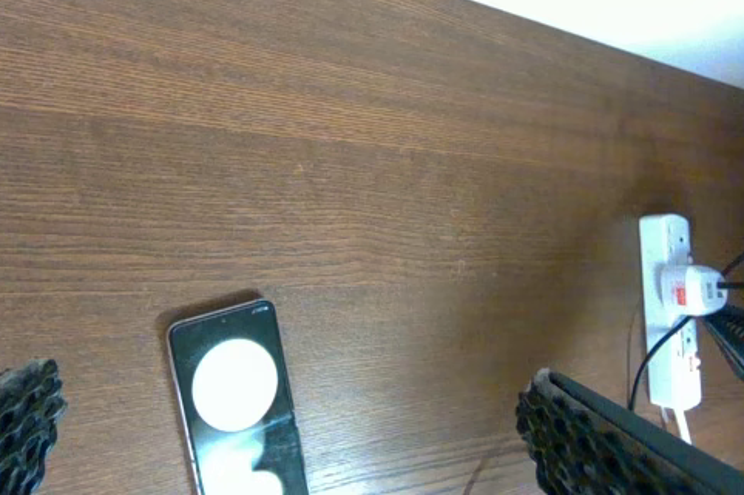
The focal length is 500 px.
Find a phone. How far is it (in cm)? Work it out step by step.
Position in the image: (224, 343)
Edges: (182, 417), (290, 395)
Apparent span = √((290 - 182)² + (417 - 395)²) = 110 px
Actual span ≈ 7.1 cm
Distance = focal length × actual span / apparent span = 500 × 7.1 / 110 = 32.3 cm
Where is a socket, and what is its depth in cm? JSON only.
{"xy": [666, 245], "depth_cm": 53.4}
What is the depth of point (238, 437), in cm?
31.4
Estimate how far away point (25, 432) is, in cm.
8.4
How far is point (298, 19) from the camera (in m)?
0.37
